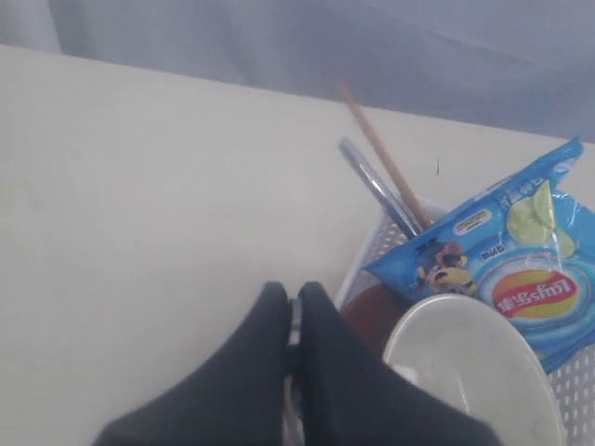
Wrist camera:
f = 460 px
What's the distance to the surface at (146,25) from the camera position in millimetres?
About 559 millimeters
What's the distance to the surface at (279,180) from the camera position in millimetres?
About 410 millimeters
What's the distance to the surface at (190,380) from the camera position in millimetres?
About 71 millimeters
What's the distance to the surface at (46,386) from the camera position in millimetres?
About 282 millimeters
What's the distance to the surface at (15,211) from the camera position in millimetres?
About 348 millimeters
What's the distance to the surface at (474,215) from the camera position in millimetres?
About 261 millimeters
For this image, is the surface at (298,77) less than 1000 millimeters away from the camera? Return a boolean.
True
Q: distance between the surface at (146,25) and the surface at (46,386) in millimetres?
About 429 millimeters
